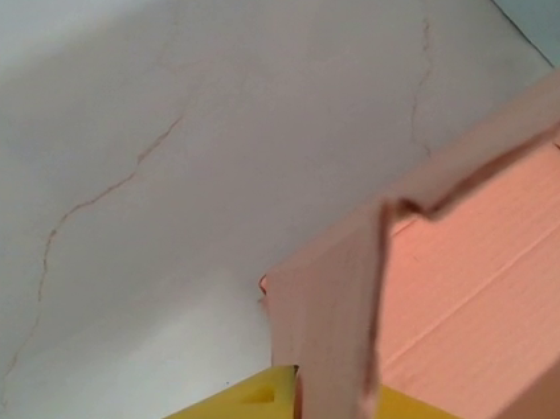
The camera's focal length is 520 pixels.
Is the spot at (131, 329) more remote from the camera than the spot at (81, 36)? (yes/no) No
Estimate the distance between the camera and the spot at (536, 230). (Unit: centimetres) Reply in plain English. It's about 21.8 cm away.
If I'm looking through this camera, how far away is the spot at (371, 128) (centimetres)? Reply in plain English. Roughly 22.6 cm from the viewpoint.
9.5 cm: is the spot at (272, 62) farther than that from the camera? (yes/no) Yes
